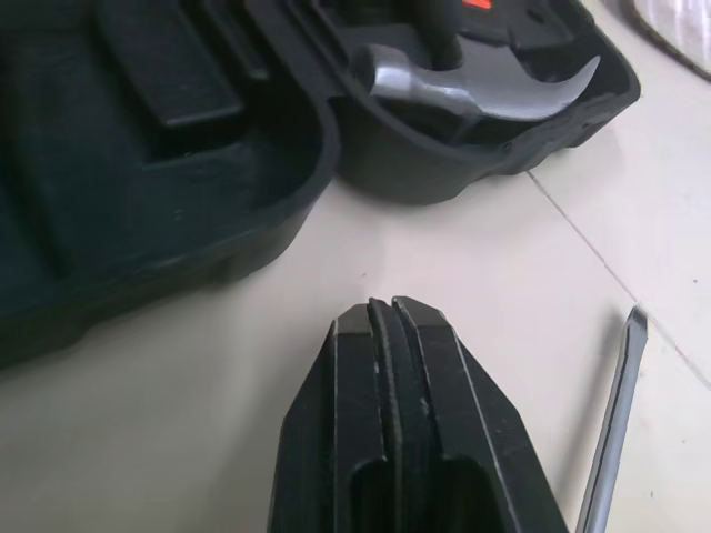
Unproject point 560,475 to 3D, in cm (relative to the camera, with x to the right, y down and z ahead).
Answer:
(6.1, 6.2, 12.8)

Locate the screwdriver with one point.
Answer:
(608,434)

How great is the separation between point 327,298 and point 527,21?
0.532ft

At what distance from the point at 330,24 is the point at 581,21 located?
13.9cm

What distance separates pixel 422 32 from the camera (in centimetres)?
16.0

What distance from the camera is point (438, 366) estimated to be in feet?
0.218

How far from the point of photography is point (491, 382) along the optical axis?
0.067 m

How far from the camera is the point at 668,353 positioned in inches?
7.02

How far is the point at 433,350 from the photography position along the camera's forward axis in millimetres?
69

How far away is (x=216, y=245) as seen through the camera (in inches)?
3.11

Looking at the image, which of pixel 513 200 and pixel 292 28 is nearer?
pixel 292 28

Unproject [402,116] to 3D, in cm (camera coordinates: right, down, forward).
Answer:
(1.5, -4.5, 13.3)

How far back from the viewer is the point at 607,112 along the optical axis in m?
0.169

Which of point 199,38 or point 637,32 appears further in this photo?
point 637,32

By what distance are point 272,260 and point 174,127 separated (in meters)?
0.041

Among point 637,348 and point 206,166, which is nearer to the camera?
point 206,166

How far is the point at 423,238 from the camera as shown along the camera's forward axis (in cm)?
15.5

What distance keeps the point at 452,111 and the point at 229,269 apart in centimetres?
8.5
